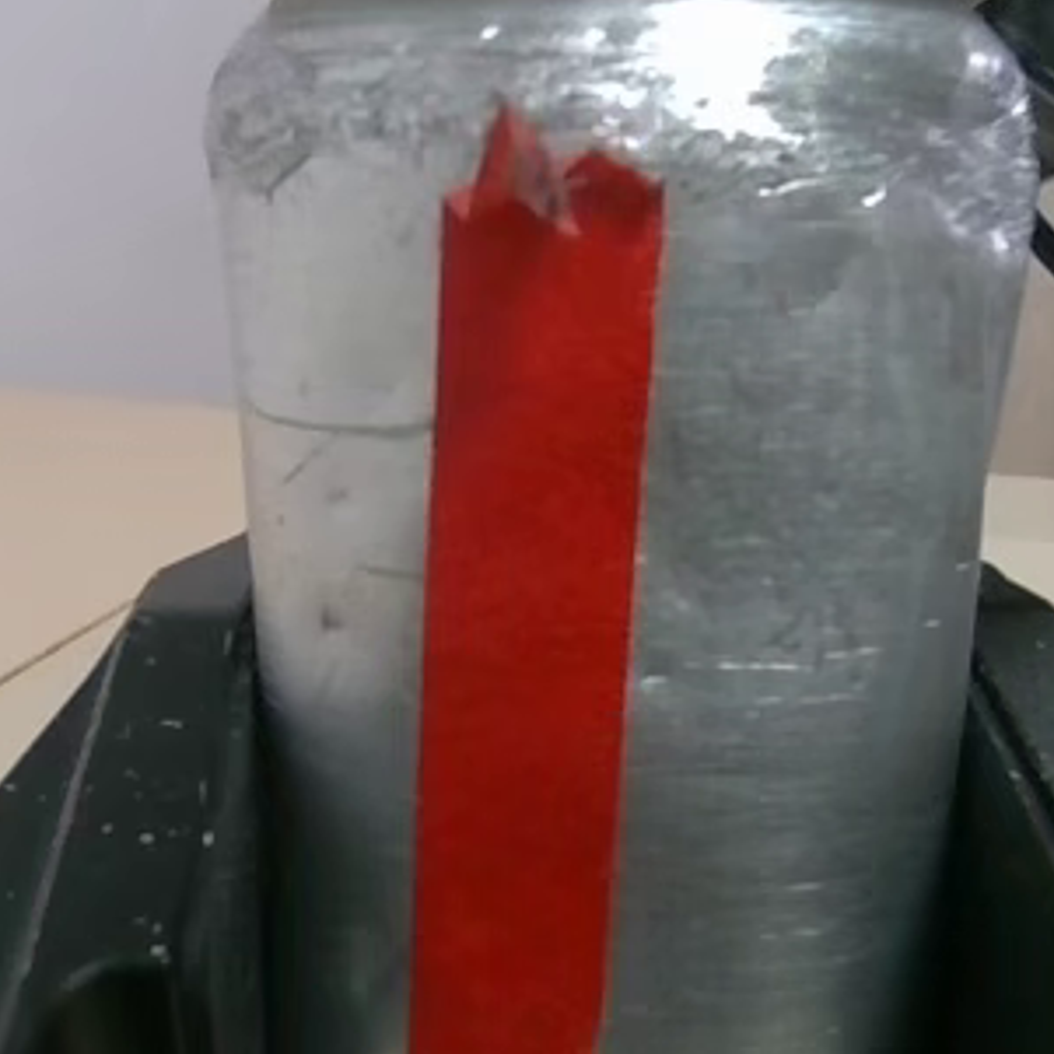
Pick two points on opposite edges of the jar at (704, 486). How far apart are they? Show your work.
Real size ~ 3.6 cm
Edge pixels: (246, 486), (982, 486)
Apparent size = 982 - 246 = 736 px
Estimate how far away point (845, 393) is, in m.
0.060
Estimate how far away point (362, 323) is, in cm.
6.3
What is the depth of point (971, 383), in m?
0.065
